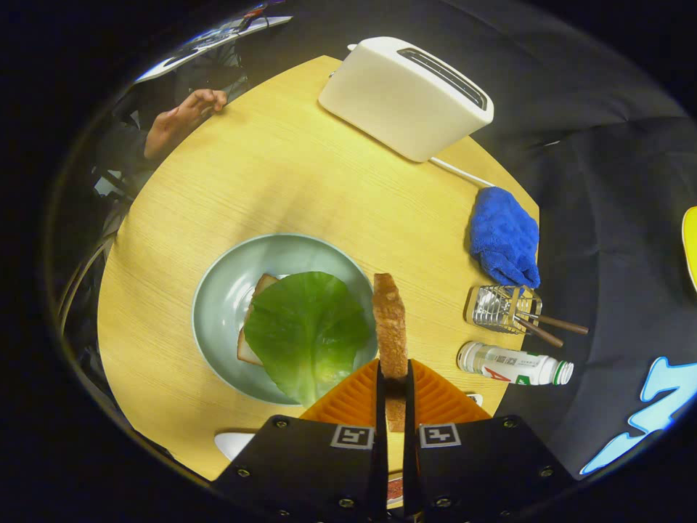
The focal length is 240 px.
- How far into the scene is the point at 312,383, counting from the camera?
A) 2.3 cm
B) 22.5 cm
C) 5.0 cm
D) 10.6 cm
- B) 22.5 cm
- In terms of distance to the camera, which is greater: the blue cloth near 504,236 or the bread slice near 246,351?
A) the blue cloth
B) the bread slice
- A) the blue cloth
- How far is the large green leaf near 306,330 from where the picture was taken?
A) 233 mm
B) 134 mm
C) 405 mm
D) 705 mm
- A) 233 mm
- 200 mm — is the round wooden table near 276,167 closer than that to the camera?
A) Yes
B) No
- B) No
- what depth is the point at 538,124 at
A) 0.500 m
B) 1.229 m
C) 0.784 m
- A) 0.500 m
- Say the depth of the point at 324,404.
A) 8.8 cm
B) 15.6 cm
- A) 8.8 cm
